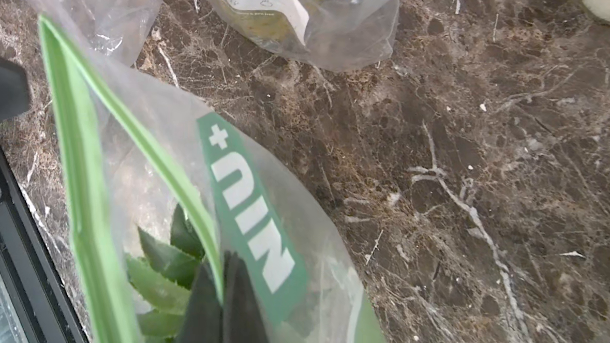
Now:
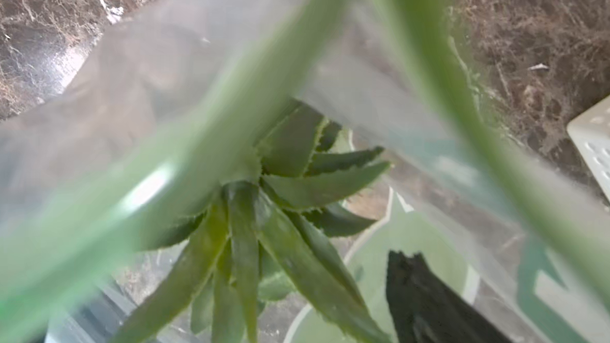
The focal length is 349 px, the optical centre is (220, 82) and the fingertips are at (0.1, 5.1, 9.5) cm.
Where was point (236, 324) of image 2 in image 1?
out of view
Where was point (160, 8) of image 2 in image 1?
[202, 142]
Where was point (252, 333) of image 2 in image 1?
out of view
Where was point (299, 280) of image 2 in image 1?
out of view
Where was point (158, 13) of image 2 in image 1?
[199, 146]
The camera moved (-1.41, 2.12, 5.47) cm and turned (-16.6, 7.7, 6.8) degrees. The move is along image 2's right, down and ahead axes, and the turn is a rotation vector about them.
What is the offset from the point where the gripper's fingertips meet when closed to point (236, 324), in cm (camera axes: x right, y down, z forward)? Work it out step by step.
Match in image 1: out of view, so can't triangulate
Depth ≈ 11.8 cm
Right of the camera ≈ 0.5 cm
Down from the camera ≈ 7.7 cm
From the fingertips = (right, down, depth) − fingertips = (0.5, 7.7, 11.8) − (0.1, 5.1, 9.5) = (0.4, 2.6, 2.3) cm
If I closed now, would that point be between the fingertips? no
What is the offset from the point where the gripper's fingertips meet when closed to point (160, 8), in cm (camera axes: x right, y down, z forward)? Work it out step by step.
Match in image 1: (202, 142)
Lens distortion: small, but non-square pixels can throw off triangulation
Depth ≈ 32.5 cm
Right of the camera ≈ -5.6 cm
Down from the camera ≈ -6.4 cm
From the fingertips = (right, down, depth) − fingertips = (-5.6, -6.4, 32.5) − (0.1, 5.1, 9.5) = (-5.7, -11.5, 23.0) cm
If I closed now, would that point be between the fingertips? no
